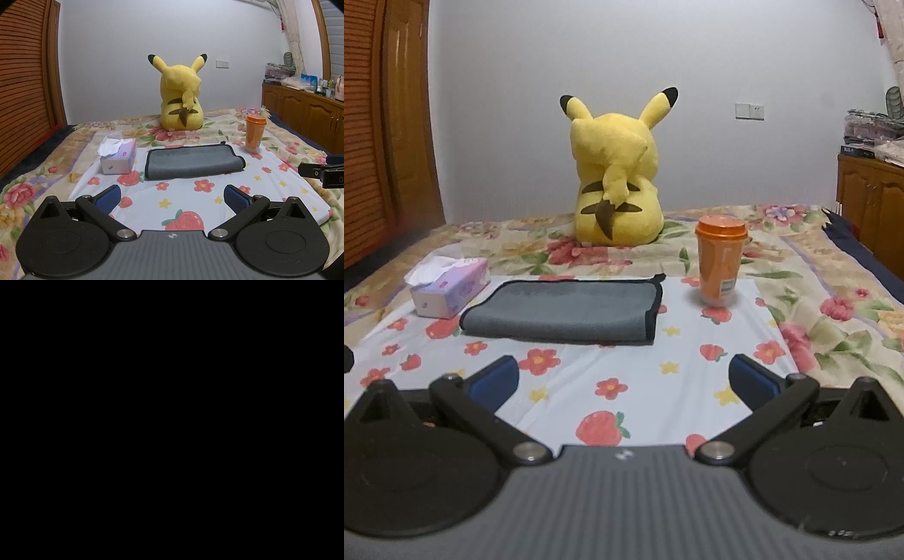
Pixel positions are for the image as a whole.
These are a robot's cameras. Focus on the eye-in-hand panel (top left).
the white flowered cloth @ (214, 194) z-depth (m):
0.37
range to the tissue box @ (119, 156) (m):
0.45
the black hem @ (147, 163) vs the yellow plush toy @ (181, 96) farther:
yellow plush toy
camera depth of the orange lidded cup @ (255, 133) (m):
0.52
depth of the wooden cabinet @ (305, 112) (m):
1.11
